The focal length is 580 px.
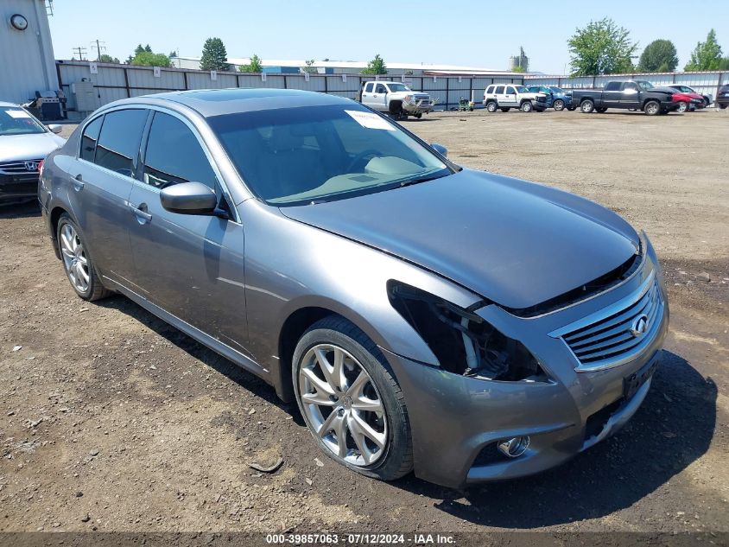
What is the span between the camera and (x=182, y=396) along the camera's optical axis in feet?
12.0

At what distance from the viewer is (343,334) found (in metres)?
2.63

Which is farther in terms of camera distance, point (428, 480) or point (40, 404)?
point (40, 404)

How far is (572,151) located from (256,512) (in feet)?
48.9

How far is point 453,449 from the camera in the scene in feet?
7.81

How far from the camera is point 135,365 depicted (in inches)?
160

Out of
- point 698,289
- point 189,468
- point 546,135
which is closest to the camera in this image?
point 189,468

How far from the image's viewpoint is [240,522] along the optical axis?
260cm

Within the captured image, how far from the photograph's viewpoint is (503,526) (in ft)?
8.17

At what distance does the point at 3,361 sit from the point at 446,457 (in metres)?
3.42

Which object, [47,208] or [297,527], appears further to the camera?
[47,208]

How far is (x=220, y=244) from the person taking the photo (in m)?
3.21

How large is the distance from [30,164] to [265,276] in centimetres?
735

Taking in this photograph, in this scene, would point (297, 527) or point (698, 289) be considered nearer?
point (297, 527)

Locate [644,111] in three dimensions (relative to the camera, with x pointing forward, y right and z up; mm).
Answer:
(32176, 15465, 8912)

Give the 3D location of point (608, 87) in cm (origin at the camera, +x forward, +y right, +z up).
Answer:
(3224, 1349, 1027)

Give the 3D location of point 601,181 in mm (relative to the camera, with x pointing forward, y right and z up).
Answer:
(10645, 4328, 1687)

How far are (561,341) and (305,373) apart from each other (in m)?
1.26

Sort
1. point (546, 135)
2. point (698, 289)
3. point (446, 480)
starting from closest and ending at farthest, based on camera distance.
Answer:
point (446, 480)
point (698, 289)
point (546, 135)

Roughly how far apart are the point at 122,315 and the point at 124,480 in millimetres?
2307

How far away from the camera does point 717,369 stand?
3.73 m

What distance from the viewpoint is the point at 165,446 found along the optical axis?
316 centimetres

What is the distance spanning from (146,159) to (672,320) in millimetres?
4044
